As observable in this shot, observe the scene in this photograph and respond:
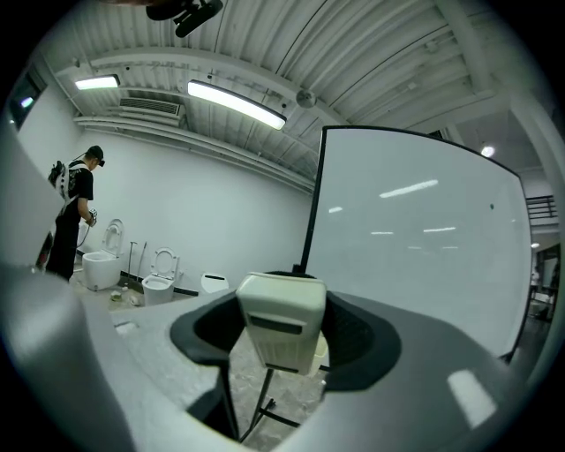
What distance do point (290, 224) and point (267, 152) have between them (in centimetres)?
155.0

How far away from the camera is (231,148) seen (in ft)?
6.410

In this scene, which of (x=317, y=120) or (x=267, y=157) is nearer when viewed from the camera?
(x=317, y=120)

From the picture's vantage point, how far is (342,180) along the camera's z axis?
414 millimetres

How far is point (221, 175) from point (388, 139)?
252.9cm

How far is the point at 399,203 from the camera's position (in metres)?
0.332

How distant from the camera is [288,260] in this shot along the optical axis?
2.788 metres

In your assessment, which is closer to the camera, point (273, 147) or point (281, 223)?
point (273, 147)

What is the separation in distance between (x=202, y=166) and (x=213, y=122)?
0.803 meters

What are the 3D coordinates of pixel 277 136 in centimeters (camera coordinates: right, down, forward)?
(-10.2, -147.2, 196.6)

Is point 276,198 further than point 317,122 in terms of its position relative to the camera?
Yes

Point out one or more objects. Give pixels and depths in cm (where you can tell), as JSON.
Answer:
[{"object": "cream-white eraser", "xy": [281, 320], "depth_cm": 6.8}, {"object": "whiteboard", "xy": [415, 239]}]

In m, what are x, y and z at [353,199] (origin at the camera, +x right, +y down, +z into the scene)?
(0.220, -0.080, 0.388)

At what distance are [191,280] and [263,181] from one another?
2.300 metres

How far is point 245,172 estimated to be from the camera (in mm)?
2487

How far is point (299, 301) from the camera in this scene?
6.4 centimetres

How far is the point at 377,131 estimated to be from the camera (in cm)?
39.9

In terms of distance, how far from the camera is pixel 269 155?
8.195 feet
